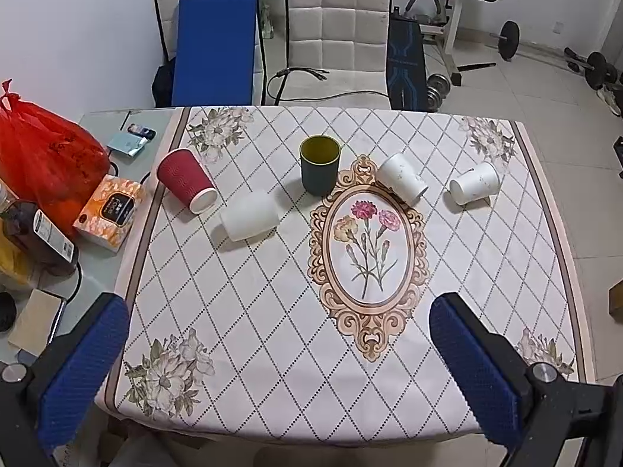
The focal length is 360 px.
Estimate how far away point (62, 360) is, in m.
0.076
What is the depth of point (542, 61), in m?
2.187
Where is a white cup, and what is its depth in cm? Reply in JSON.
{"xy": [481, 181], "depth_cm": 61.4}
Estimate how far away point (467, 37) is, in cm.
231.9
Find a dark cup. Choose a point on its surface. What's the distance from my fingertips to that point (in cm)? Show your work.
Where the fingertips would meet: pixel (277, 280), depth ~ 13.1 cm
Dark cup: pixel (320, 149), depth ~ 64.5 cm
Forward = object depth - fingertip depth = 64.5 - 13.1 = 51.4 cm
Right of the fingertips ~ 7.5 cm
Down from the fingertips ~ -9.9 cm
Total distance = sqrt(forward**2 + right**2 + down**2) = sqrt(51.4**2 + 7.5**2 + (-9.9)**2) = 52.9 cm
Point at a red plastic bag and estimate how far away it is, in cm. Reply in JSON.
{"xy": [49, 160], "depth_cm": 60.0}
